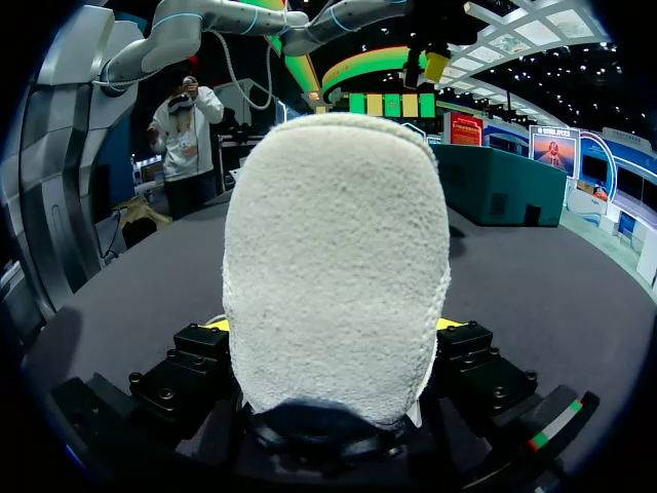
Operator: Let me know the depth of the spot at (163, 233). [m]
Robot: 0.317 metres.
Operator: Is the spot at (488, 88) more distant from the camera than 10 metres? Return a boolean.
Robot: False
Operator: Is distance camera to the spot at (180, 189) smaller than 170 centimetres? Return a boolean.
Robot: True
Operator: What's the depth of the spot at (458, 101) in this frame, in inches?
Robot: 223.3 inches.
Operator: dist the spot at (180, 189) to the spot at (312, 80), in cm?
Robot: 647.9 centimetres.
